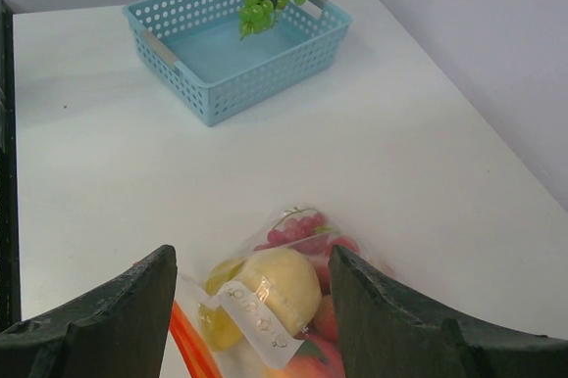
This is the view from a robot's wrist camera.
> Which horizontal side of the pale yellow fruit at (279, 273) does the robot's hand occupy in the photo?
Left.
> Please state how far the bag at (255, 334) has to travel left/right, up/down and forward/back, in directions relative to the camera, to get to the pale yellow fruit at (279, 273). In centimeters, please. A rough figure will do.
Right 2cm; up 4cm; forward 3cm.
